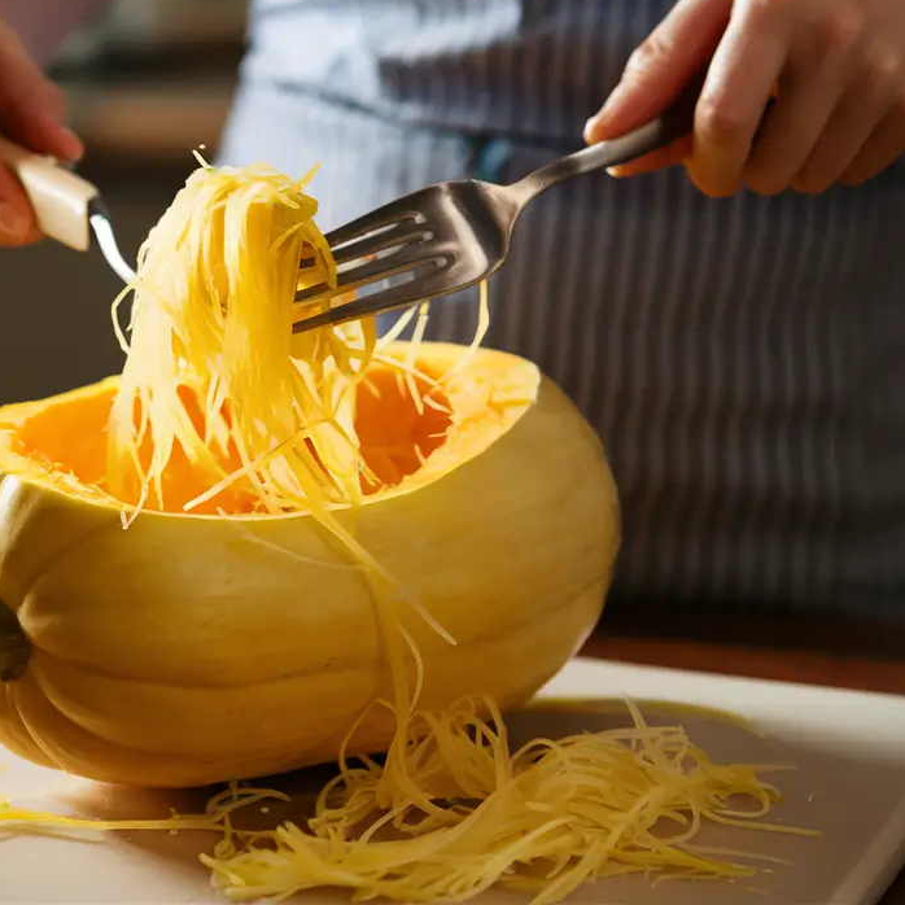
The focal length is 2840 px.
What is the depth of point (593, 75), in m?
1.025
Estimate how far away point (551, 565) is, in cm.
78.6
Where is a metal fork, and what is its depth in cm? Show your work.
Position in the image: (458, 230)
Edges: (292, 326), (696, 100)
Apparent size = √((696 − 292)² + (326 − 100)²) = 463 px
Real size ≈ 13.0 cm
Depth = focal length × real size / apparent size = 2840 × 13.0 / 463 = 79.7 cm
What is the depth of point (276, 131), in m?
1.126
